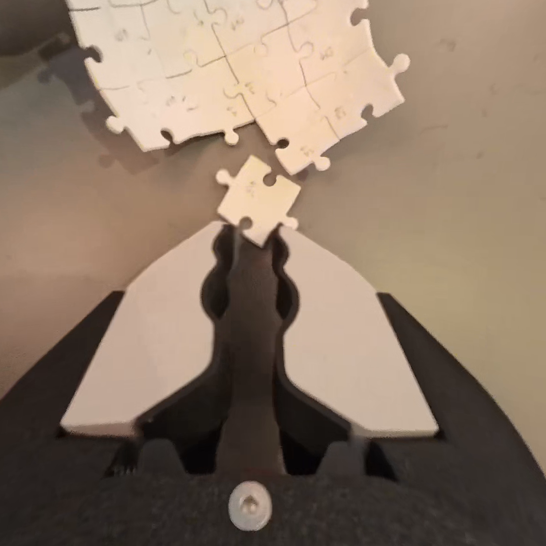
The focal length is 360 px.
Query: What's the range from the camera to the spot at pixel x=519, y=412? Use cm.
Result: 14.9
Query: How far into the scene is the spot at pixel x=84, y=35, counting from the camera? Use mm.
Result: 110
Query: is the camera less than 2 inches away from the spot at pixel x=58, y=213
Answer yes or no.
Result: no
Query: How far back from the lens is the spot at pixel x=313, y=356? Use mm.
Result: 77
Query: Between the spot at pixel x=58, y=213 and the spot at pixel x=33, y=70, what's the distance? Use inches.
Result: 2.5
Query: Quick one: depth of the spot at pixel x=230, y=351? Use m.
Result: 0.139
